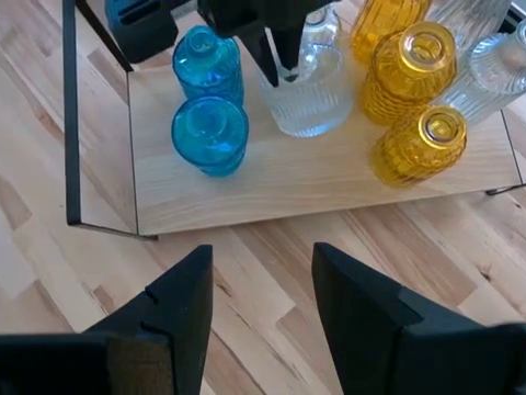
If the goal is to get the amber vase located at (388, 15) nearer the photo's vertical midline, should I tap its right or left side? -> right
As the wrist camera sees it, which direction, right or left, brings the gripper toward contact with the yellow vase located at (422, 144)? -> right
